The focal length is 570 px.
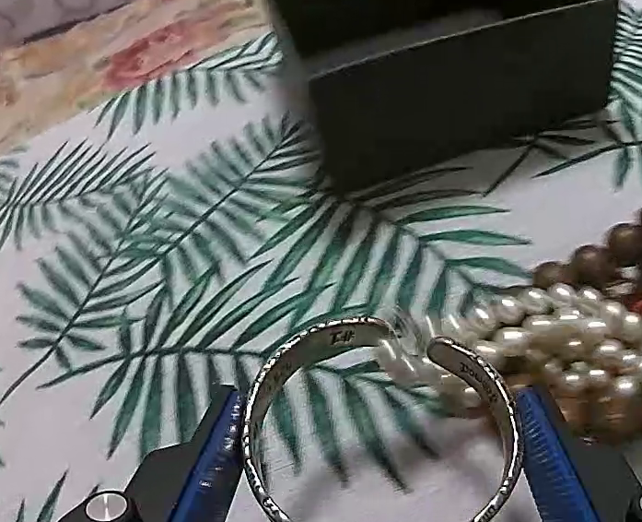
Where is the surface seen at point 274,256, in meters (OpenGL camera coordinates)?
(-0.017, 0.002, -0.211)

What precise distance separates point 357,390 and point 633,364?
0.081 metres

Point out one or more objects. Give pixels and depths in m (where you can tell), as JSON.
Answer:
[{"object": "pearl strand", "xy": [570, 340]}, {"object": "floral bed", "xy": [128, 41], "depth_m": 1.105}, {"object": "open black box", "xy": [441, 45], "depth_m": 0.178}]

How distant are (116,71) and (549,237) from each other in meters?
1.033

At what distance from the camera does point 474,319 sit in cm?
15.5

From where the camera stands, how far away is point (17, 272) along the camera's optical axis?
0.245m

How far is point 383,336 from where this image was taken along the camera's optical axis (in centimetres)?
12.8

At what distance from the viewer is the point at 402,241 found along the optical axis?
201 millimetres

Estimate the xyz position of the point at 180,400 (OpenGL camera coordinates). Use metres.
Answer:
(-0.047, -0.046, -0.181)

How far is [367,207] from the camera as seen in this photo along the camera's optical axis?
0.215 m

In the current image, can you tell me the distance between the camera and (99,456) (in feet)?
0.572

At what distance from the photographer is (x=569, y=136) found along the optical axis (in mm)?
215

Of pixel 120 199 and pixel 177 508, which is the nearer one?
pixel 177 508

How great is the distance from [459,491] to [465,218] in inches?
3.91

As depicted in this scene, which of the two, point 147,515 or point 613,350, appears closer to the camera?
point 147,515

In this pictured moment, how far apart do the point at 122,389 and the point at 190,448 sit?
0.339ft

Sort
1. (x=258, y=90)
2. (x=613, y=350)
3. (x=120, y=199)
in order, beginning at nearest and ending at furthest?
1. (x=613, y=350)
2. (x=120, y=199)
3. (x=258, y=90)

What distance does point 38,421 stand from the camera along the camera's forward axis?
0.188 meters
